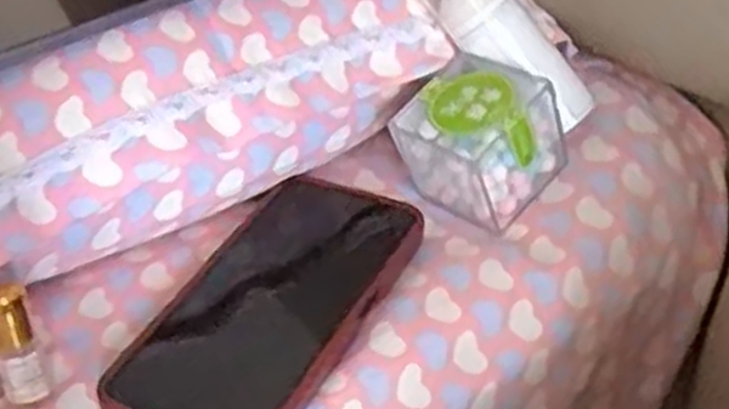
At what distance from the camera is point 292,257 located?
1.596 feet

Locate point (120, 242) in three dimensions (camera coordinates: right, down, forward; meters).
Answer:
(-0.114, 0.017, 0.426)

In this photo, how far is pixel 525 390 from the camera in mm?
428

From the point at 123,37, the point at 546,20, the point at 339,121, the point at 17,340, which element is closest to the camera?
the point at 17,340

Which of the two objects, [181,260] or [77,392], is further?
[181,260]

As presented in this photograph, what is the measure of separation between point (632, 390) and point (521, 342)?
11.4cm

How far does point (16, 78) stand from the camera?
0.39m

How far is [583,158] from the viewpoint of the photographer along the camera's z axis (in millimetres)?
478

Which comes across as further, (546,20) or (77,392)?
(546,20)

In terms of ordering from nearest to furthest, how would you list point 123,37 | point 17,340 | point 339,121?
point 17,340, point 123,37, point 339,121

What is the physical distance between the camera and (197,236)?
0.46m

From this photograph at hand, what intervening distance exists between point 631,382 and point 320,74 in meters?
0.23

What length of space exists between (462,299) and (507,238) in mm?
57

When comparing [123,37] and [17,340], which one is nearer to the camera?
[17,340]

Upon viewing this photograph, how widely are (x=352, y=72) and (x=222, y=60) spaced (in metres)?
0.07

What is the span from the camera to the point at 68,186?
384mm

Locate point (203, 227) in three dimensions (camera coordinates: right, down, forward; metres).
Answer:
(-0.081, 0.011, 0.465)

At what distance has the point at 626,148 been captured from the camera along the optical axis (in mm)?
475

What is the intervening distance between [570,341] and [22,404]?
245 millimetres

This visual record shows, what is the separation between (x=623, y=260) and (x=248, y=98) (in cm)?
19.0

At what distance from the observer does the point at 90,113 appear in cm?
39.4

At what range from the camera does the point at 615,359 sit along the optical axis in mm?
478

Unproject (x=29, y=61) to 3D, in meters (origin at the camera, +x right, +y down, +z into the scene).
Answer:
(-0.144, -0.062, 0.393)
